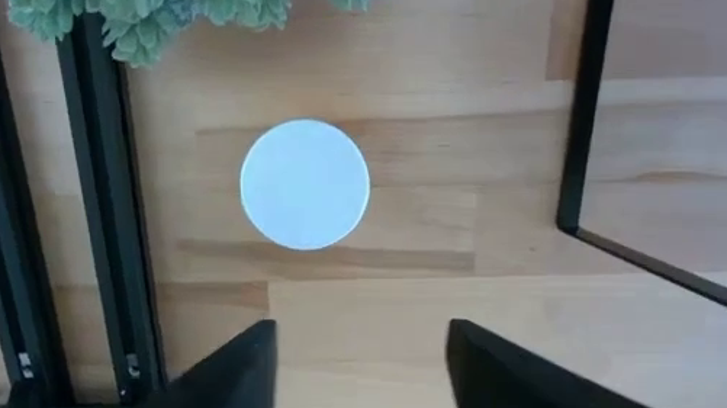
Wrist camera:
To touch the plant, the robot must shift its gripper 5.8 centimeters to the left, 7.5 centimeters up and 5.0 centimeters forward.
